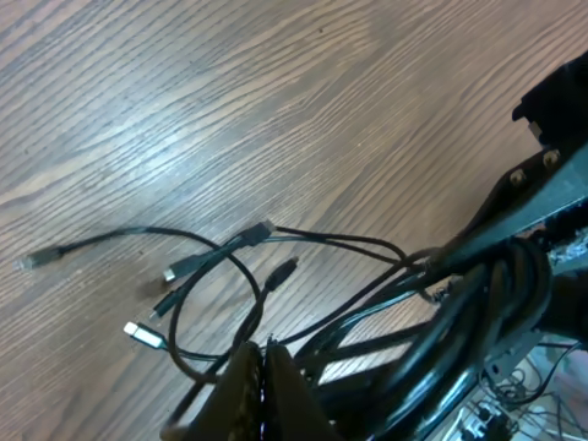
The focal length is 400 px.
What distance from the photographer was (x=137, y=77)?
0.34 m

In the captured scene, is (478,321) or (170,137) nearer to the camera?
(478,321)

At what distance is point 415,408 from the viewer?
99 mm

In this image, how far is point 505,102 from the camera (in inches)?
18.77

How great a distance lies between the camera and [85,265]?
32.1 centimetres

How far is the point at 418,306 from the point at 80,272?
0.33 metres

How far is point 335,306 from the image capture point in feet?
1.31

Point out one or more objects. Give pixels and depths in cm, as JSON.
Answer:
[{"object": "silver-tipped plug", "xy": [140, 333], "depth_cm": 33.6}, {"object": "dark plug", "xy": [36, 260], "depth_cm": 30.8}]

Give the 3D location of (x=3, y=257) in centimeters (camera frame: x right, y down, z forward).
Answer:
(-23.1, 3.0, 30.0)

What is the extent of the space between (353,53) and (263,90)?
10.6cm

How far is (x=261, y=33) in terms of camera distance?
375 mm

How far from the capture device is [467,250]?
0.459 ft

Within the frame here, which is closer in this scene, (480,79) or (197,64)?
(197,64)

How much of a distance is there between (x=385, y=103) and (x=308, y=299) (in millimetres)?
217

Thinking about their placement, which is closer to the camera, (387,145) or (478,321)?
(478,321)

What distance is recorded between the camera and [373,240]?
0.41 metres

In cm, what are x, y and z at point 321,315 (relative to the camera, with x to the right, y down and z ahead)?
(2.7, 9.4, 39.5)

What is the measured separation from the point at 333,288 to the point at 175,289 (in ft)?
0.50
